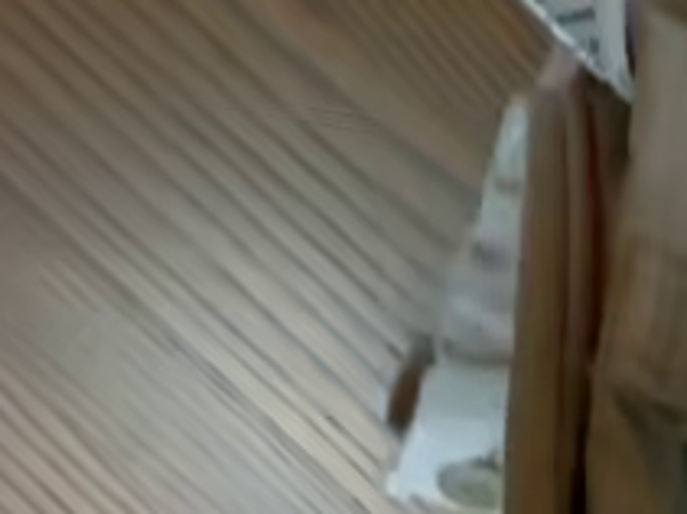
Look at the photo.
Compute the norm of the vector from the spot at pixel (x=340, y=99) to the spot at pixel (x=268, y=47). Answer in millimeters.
19 mm.
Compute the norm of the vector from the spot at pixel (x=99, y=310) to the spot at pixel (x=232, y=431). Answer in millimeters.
42 mm.
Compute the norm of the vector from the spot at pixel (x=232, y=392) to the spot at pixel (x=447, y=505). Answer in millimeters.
59 mm.
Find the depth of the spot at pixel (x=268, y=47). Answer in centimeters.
23.8 cm.
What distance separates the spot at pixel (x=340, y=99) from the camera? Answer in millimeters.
238 mm.
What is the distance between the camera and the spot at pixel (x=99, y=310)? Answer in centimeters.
26.9 cm.
